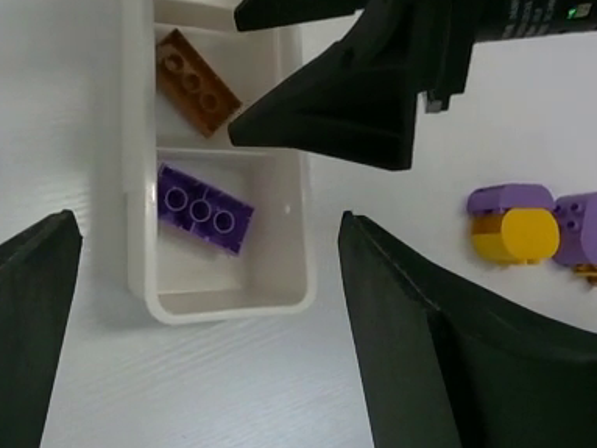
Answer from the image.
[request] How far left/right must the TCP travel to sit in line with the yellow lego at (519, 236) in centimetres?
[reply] 22.2cm to the right
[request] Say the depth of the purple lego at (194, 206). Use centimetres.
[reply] approximately 35.6cm
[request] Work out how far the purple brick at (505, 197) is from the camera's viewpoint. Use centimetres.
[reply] approximately 45.6cm
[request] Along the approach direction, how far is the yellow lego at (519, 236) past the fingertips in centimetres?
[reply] approximately 16.1cm
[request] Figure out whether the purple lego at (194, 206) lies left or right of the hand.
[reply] left
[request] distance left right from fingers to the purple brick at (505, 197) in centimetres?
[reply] 21.2cm to the right
